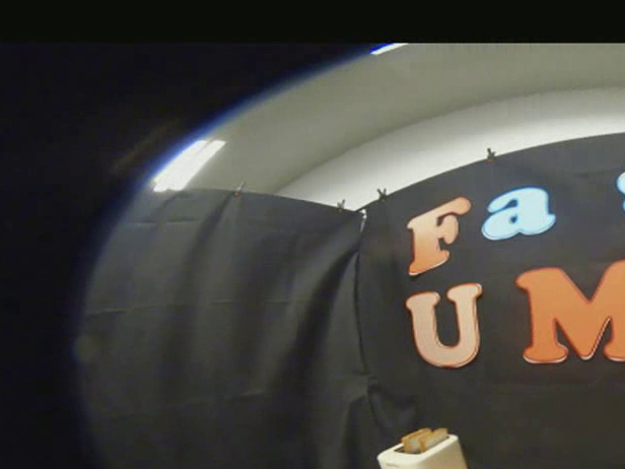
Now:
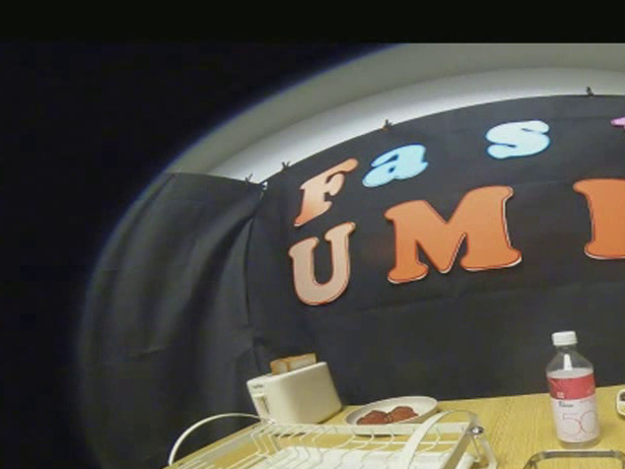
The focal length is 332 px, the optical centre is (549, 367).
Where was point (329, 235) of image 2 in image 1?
[452, 293]
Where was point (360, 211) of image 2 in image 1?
[485, 270]
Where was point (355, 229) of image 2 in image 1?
[482, 293]
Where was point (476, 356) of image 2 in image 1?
[613, 442]
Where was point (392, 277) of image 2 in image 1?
[528, 356]
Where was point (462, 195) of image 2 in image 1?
[604, 268]
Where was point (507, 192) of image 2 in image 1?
out of view
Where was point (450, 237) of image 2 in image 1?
[593, 319]
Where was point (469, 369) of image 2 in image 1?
[604, 452]
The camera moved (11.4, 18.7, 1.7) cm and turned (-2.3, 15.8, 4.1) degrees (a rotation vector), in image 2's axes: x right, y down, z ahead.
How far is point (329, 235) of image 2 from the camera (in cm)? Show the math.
In image 1: (452, 293)
Lens distortion: too large to triangulate
Depth by eye ≈ 67.6 cm
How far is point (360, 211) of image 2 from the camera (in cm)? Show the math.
In image 1: (485, 270)
Lens distortion: too large to triangulate
Depth by eye ≈ 66.4 cm
